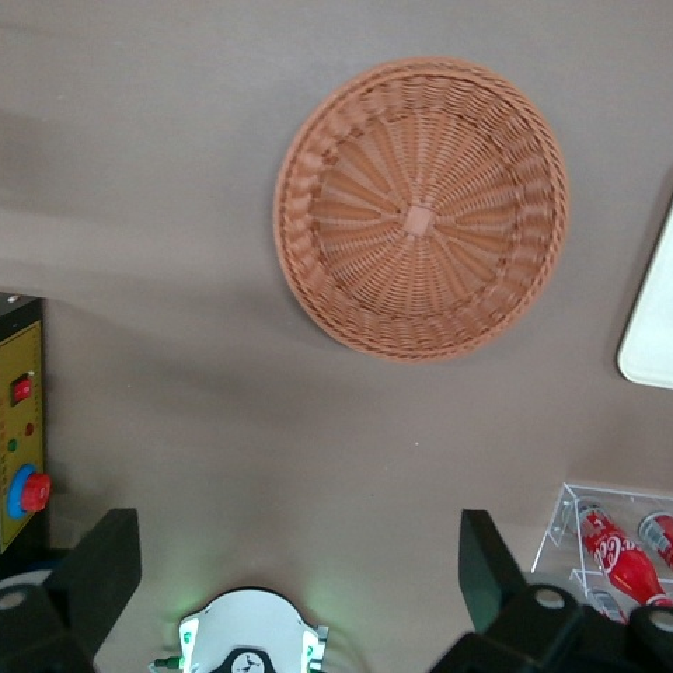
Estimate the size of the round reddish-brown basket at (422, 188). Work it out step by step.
Real size ≈ 28.9 cm
Edge pixels: (421, 59), (421, 361)
Size in the image = 361 - 59 = 302 px
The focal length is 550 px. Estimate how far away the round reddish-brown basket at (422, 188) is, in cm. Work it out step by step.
Depth = focal length * real size / size in the image = 550 * 28.9 / 302 = 52.6 cm
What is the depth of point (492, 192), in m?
0.573
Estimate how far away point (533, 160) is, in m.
0.541
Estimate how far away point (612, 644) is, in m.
0.098
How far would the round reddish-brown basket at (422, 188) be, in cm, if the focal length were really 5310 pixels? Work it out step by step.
Depth = focal length * real size / size in the image = 5310 * 28.9 / 302 = 508.1 cm
